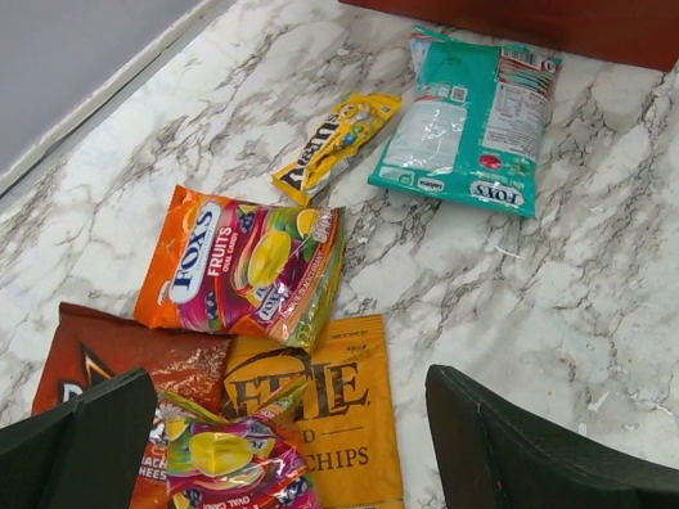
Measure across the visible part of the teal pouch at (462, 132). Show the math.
Real size ~ 13.6 cm
Opposite edges: (450, 201), (478, 46)
Size in pixels = sqrt((478 - 450)**2 + (201 - 46)**2) = 158 px
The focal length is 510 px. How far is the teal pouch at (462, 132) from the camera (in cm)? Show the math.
Depth = focal length * real size / size in pixels = 510 * 13.6 / 158 = 43.9 cm
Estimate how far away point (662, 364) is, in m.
0.367
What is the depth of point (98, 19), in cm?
50.5
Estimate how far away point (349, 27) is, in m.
0.505
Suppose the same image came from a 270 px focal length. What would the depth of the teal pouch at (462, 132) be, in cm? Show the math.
Depth = focal length * real size / size in pixels = 270 * 13.6 / 158 = 23.2 cm
